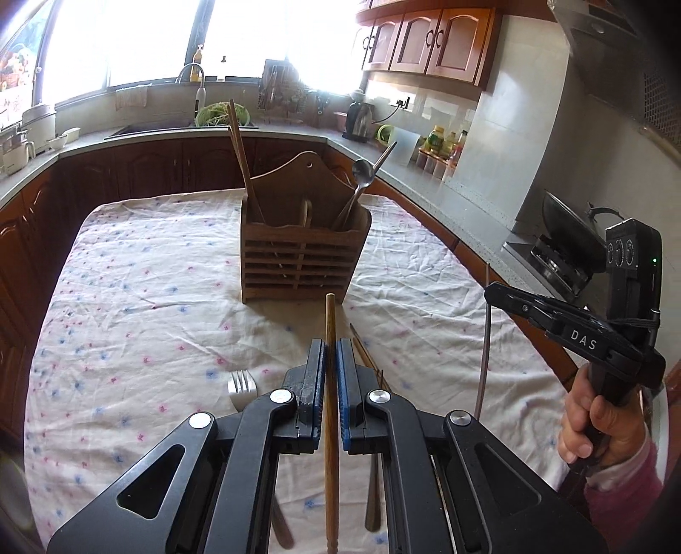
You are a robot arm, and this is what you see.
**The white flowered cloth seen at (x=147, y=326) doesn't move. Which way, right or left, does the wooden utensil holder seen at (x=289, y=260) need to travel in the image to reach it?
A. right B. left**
B

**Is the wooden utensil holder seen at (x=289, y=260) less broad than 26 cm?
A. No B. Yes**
B

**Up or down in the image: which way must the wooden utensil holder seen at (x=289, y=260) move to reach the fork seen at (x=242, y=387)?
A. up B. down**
B

